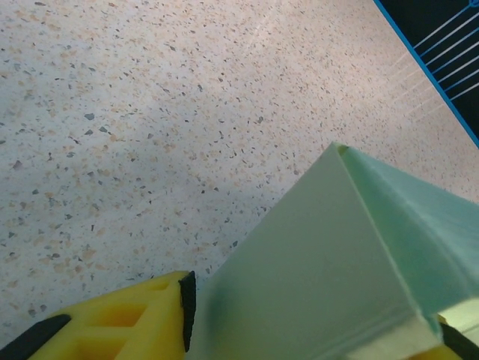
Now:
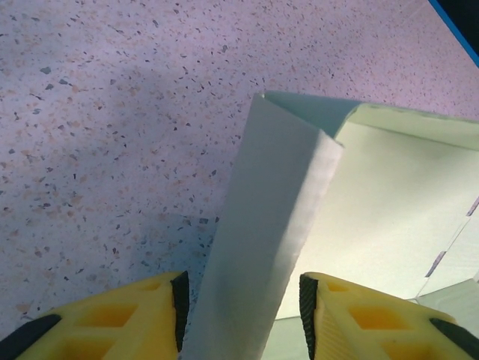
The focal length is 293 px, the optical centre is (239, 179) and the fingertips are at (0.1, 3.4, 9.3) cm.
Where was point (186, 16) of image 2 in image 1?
[229, 85]
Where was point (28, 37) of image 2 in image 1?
[81, 84]
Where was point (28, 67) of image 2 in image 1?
[74, 111]
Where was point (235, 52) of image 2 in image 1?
[270, 125]
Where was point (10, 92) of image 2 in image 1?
[50, 132]
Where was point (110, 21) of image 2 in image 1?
[159, 80]
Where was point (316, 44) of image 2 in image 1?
[345, 127]
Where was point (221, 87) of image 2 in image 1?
[253, 156]
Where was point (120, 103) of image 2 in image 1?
[153, 157]
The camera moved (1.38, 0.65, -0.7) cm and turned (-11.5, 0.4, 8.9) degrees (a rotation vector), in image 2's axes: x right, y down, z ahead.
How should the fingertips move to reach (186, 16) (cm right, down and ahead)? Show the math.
In image 1: (229, 85)
Lens distortion: small
Corrected for the turn = (229, 85) rotated by (11.5, -0.4, -8.9) degrees = (205, 18)
Disparity in x = 205 - 186 = 19 px
Pixels from centre = 205 - 239 = -34 px
Depth = (focal length · move right - pixels from centre · move ahead) / disparity = (293 · 1.38 - (-34) · (-0.7)) / 19 = (404.34 - 23.8) / 19 = 380.54 / 19 = 20.0 cm
Right of the camera ≈ -3.6 cm
Down from the camera ≈ -11.3 cm
Offset = (right, down, depth) - fingertips = (-3.6, -11.3, 20.0) - (0.1, 3.4, 9.3) = (-3.7, -14.7, 10.7) cm
If I closed now, would that point be between the fingertips? no
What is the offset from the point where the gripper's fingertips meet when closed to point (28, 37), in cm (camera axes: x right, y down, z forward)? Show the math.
In image 1: (81, 84)
Lens distortion: small
Corrected for the turn = (81, 84) rotated by (11.5, -0.4, -8.9) degrees = (46, 42)
Disparity in x = 46 - 28 = 18 px
Pixels from centre = 46 - 239 = -193 px
Depth = (focal length · move right - pixels from centre · move ahead) / disparity = (293 · 1.38 - (-193) · (-0.7)) / 18 = (404.34 - 135.1) / 18 = 269.24 / 18 = 15.0 cm
Right of the camera ≈ -11.0 cm
Down from the camera ≈ -7.3 cm
Offset = (right, down, depth) - fingertips = (-11.0, -7.3, 15.0) - (0.1, 3.4, 9.3) = (-11.1, -10.7, 5.7) cm
If I closed now, would that point be between the fingertips? no
